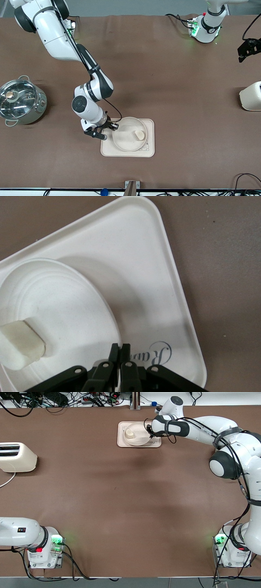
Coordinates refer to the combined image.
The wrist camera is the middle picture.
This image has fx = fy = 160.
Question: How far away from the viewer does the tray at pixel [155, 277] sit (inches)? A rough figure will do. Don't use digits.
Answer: Seven inches

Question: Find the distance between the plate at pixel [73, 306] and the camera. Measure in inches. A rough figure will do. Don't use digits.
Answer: Seven inches

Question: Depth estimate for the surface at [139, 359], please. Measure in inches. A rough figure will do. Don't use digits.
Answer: Seven inches

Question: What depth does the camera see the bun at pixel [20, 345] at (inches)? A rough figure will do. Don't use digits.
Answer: Eight inches

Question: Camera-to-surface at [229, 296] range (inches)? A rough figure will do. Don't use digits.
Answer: Six inches

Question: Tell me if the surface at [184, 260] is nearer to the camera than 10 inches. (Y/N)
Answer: Y

